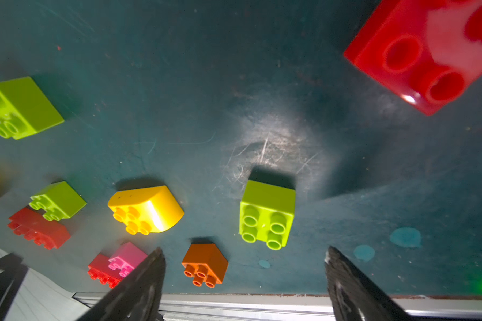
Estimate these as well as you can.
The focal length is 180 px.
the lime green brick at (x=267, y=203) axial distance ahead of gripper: 19 mm.
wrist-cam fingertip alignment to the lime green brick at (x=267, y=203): 15 mm right, 19 mm up.
